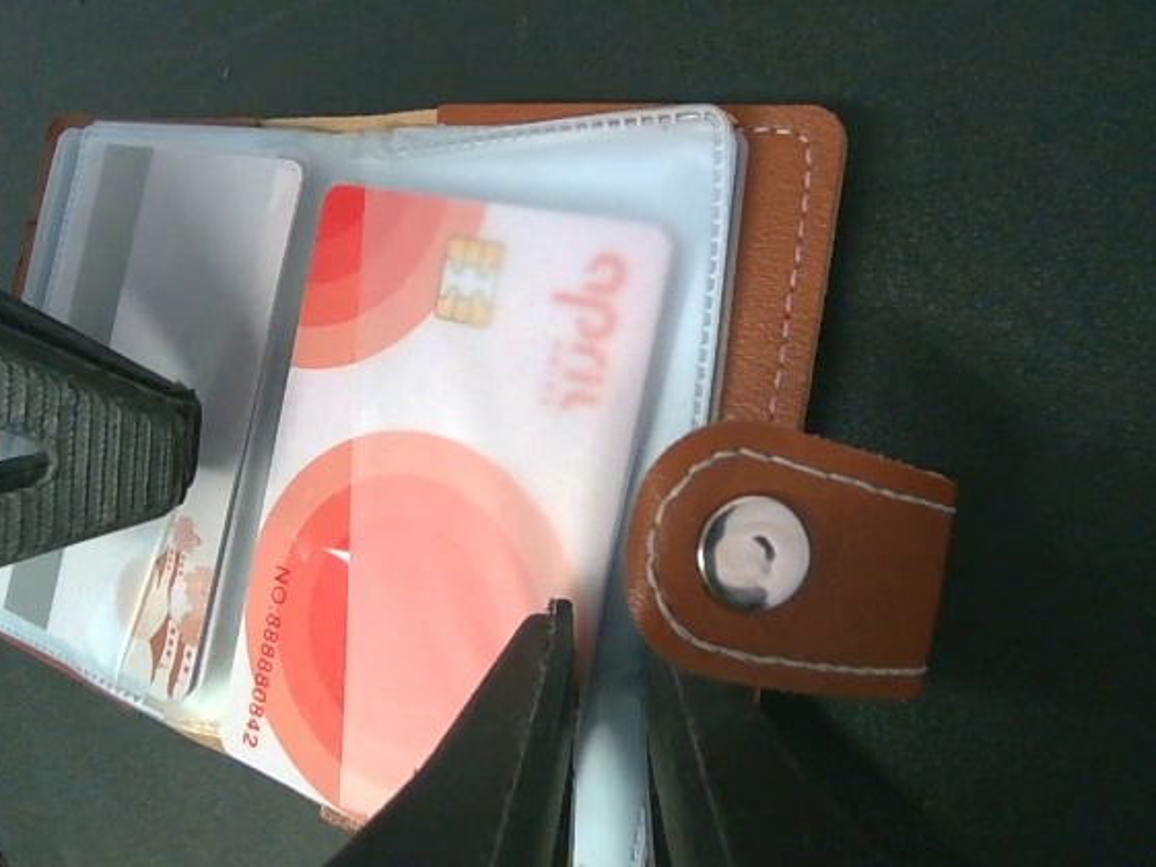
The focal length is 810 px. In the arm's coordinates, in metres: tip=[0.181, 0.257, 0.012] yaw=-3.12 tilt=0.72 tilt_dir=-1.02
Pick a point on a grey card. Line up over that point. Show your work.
Grey card: pixel (165, 334)
Going straight down, the gripper lands at: (610, 655)
Offset right in the image ≈ -0.077 m
Offset up in the image ≈ 0.046 m
Image right, in the arm's axes = (cos(yaw), sin(yaw)) = (cos(-3.12), sin(-3.12)) = (-1.000, -0.022)
Image up, in the arm's axes = (-sin(yaw), cos(yaw)) = (0.022, -1.000)
Move = offset right * image right + offset up * image up = -0.077 * (-1.000, -0.022) + 0.046 * (0.022, -1.000) = (0.078, -0.044) m
New position = tip + move = (0.181, 0.257) + (0.078, -0.044) = (0.259, 0.213) m
Distance to move = sqrt(0.078^2 + (-0.044)^2) = 0.090 m
Lined up before the move (within 0.02 m)? 0.090 >= 0.02, so no
